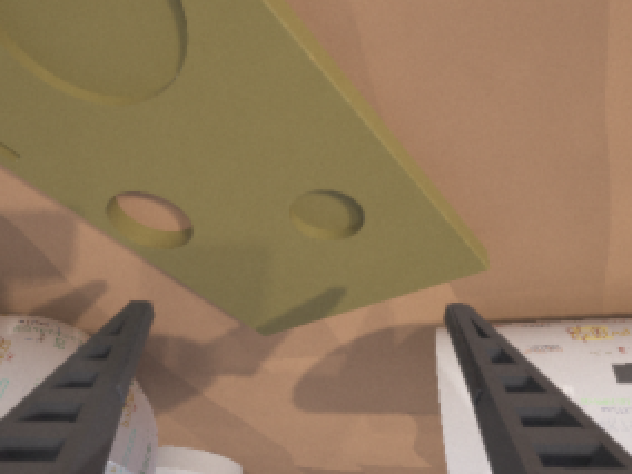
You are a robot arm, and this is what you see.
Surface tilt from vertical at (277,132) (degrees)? 90
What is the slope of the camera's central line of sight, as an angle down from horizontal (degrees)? 39
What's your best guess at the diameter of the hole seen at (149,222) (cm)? 3.1
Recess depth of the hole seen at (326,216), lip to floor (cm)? 0.5
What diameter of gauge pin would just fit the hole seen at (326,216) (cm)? 2.5
